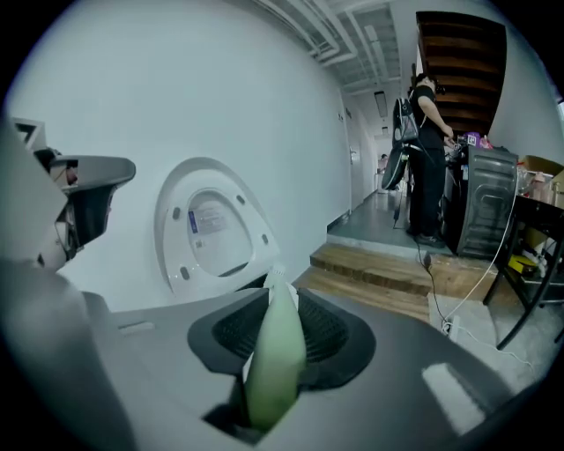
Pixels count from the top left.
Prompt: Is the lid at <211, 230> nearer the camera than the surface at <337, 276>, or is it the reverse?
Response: The lid at <211, 230>

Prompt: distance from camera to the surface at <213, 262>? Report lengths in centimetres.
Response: 43.6 centimetres

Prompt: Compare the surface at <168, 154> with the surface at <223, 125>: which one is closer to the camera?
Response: The surface at <168, 154>

